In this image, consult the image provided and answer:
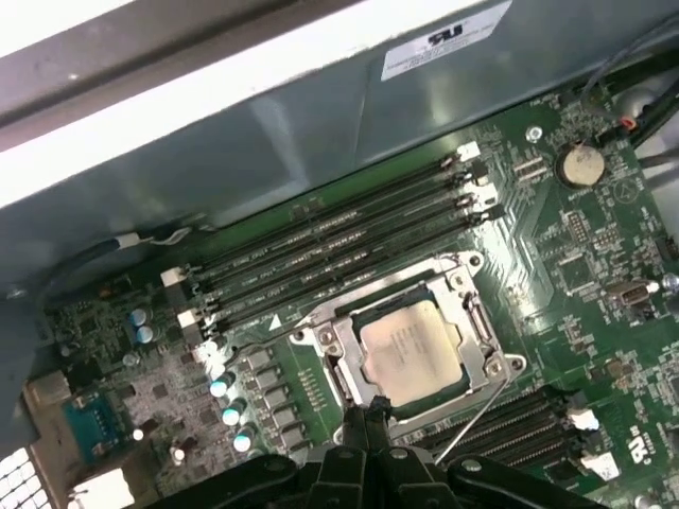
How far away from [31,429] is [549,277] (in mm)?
247

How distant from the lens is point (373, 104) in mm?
122

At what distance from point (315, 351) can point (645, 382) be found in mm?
168

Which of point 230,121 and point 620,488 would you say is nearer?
point 230,121

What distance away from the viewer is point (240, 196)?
17.8cm

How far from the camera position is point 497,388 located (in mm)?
208

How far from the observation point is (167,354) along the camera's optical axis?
209 millimetres

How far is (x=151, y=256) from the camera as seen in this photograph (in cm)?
20.6

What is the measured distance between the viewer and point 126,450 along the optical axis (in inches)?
7.80

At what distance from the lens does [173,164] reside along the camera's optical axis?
110 millimetres

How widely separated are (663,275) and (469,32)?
0.18 metres

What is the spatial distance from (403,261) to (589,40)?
11.6 cm

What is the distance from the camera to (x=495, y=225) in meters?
0.21

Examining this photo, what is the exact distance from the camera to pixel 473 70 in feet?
0.43

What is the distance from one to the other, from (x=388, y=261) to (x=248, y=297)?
0.07 m

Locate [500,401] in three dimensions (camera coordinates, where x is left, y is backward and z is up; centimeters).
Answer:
(-8.1, -21.0, -7.1)

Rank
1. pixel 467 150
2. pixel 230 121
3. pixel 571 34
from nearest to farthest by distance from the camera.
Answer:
pixel 230 121, pixel 571 34, pixel 467 150

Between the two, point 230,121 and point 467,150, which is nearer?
point 230,121

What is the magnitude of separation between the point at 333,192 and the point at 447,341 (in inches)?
3.57

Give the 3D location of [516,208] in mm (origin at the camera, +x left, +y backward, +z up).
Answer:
(-89, -209, 26)

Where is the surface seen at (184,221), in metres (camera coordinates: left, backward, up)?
(0.067, -0.182, 0.017)

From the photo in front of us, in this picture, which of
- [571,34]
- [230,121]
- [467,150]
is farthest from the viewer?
[467,150]
